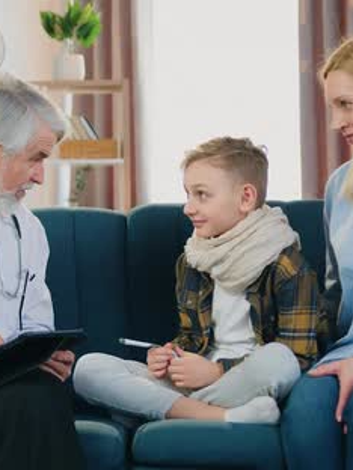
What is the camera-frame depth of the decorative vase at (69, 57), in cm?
511.7
